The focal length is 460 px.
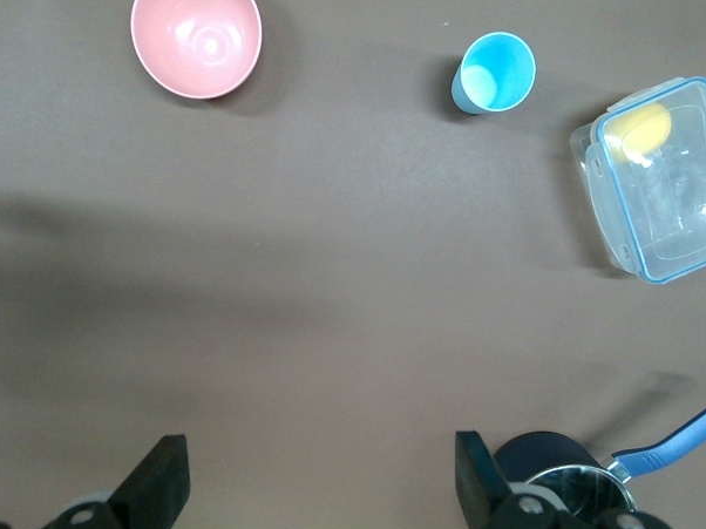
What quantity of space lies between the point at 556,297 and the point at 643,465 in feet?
0.730

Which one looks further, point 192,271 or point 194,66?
point 192,271

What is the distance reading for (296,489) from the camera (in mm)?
616

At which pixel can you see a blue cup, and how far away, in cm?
(494, 72), 52.2 cm

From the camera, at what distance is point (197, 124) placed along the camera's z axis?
534 mm

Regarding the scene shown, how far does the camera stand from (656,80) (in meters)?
0.539

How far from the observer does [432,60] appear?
0.529 meters

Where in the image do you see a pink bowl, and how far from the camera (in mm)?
(196, 39), 511 mm

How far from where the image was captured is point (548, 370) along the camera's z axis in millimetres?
596

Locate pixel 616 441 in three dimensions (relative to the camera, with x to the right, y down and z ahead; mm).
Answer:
(364, 245, 616)

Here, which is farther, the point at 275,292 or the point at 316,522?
the point at 316,522

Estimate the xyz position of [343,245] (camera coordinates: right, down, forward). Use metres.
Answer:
(-0.012, -0.023, 0.562)

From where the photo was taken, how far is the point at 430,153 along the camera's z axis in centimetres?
54.6

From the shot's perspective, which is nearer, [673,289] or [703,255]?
[703,255]

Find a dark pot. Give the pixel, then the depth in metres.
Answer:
(562, 475), 0.529 metres

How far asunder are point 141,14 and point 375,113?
270mm

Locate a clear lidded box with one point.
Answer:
(658, 181)

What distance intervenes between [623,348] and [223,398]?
20.93 inches

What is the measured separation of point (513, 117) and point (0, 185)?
61.8 cm

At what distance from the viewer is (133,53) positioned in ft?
1.705

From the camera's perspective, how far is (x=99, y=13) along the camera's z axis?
20.15 inches
